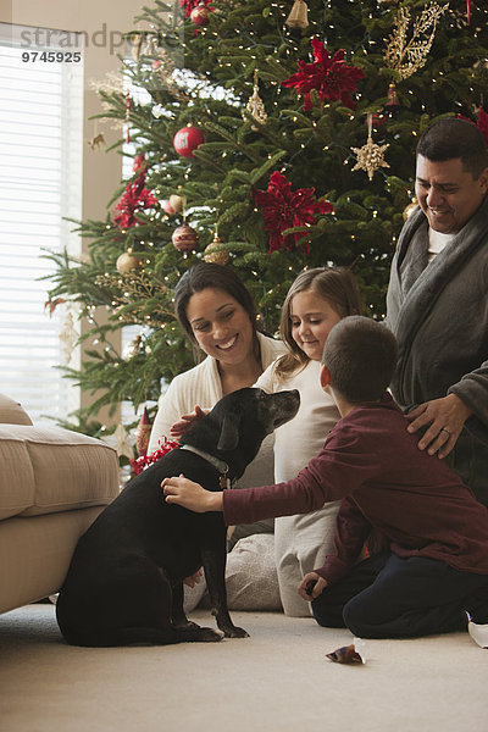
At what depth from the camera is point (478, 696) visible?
4.18 feet

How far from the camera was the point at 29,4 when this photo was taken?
4.46 meters

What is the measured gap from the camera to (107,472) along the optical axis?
2.07m

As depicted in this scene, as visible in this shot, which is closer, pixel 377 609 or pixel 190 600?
pixel 377 609

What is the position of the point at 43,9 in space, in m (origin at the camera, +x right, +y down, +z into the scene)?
(-1.07, -1.90, 4.47)

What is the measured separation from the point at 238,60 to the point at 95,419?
6.40ft

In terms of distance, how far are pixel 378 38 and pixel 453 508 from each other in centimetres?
203

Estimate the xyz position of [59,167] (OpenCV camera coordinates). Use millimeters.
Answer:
(-1035, -1110, 4699)

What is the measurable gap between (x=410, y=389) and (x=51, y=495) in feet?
3.02

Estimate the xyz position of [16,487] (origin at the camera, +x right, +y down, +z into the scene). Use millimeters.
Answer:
(-428, 228, 1578)

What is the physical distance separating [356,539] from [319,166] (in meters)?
1.68

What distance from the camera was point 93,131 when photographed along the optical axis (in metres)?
4.50

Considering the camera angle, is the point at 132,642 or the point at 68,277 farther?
the point at 68,277

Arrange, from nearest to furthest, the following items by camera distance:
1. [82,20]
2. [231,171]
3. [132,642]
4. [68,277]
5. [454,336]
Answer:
[132,642] < [454,336] < [231,171] < [68,277] < [82,20]

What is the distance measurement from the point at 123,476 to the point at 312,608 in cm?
224

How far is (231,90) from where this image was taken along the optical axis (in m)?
3.35

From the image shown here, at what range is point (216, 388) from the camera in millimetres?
2578

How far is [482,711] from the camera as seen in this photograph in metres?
1.19

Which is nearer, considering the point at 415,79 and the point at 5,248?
the point at 415,79

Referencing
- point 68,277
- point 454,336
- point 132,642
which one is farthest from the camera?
point 68,277

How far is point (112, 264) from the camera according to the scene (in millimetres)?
3572

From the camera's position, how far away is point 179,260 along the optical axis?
3.27 metres

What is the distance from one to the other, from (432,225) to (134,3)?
3.08 metres
